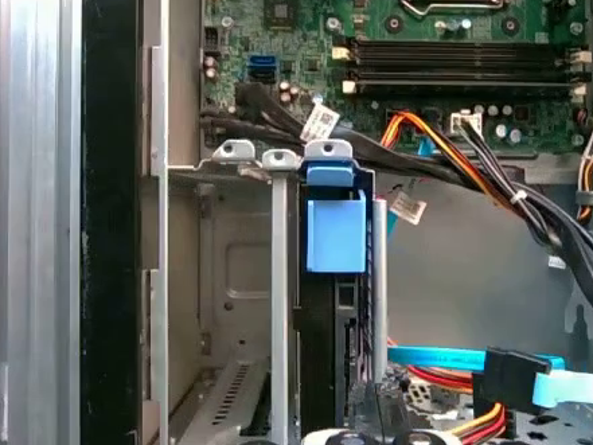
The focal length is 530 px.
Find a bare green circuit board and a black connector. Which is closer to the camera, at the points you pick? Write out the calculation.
Bare green circuit board: pixel (261, 8), depth ≈ 33.3 cm
Black connector: pixel (507, 381), depth ≈ 13.8 cm
Compare the depths: 13.8 < 33.3
Closer: black connector
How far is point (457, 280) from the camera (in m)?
0.36
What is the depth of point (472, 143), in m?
0.30
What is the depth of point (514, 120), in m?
0.33
